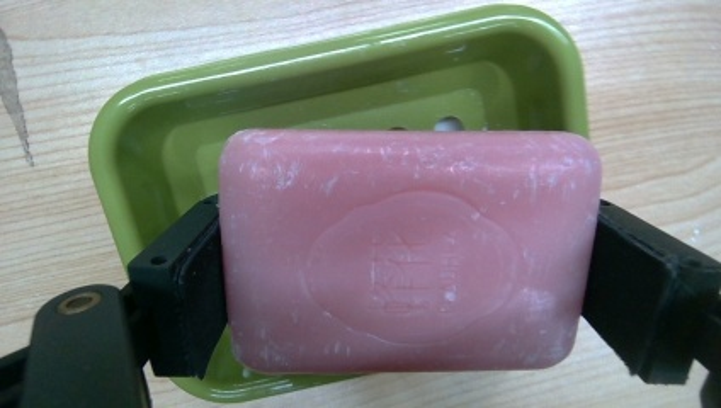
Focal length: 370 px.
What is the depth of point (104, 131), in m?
0.091
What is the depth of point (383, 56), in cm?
9.3
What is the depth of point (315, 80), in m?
0.101
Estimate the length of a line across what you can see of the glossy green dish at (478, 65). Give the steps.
Actual span ~ 12.6 cm
Edge pixels: (96, 182), (573, 46)
Span in the image = sqrt((573 - 96)**2 + (182 - 46)**2) = 496 px
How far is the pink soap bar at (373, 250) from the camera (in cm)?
7.3
